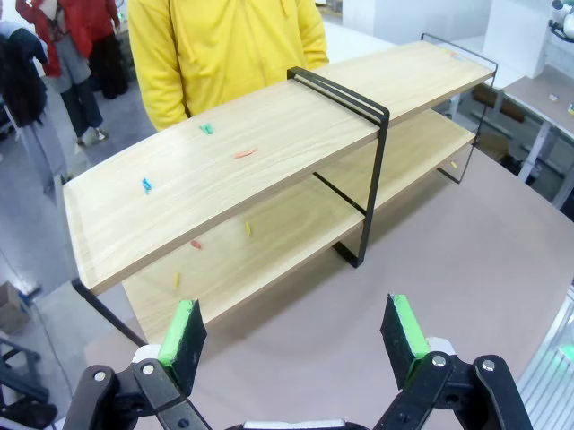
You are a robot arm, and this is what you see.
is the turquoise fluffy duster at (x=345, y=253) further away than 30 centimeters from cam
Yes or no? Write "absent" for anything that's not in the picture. absent
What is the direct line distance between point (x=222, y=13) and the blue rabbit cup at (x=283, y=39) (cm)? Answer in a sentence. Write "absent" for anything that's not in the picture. absent
